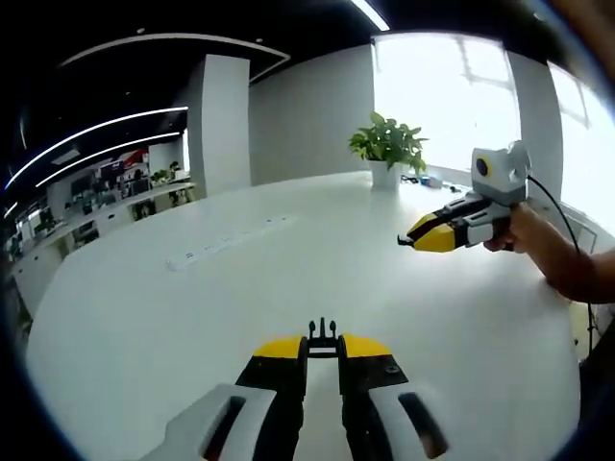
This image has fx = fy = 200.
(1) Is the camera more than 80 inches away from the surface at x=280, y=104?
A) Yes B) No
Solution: A)
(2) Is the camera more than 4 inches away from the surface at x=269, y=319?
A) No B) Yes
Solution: B)
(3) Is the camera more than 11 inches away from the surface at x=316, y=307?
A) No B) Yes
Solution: A)
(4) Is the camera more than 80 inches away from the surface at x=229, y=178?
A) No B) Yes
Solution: B)
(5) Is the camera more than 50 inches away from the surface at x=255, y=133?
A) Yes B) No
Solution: A)
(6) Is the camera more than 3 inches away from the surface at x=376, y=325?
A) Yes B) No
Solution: A)
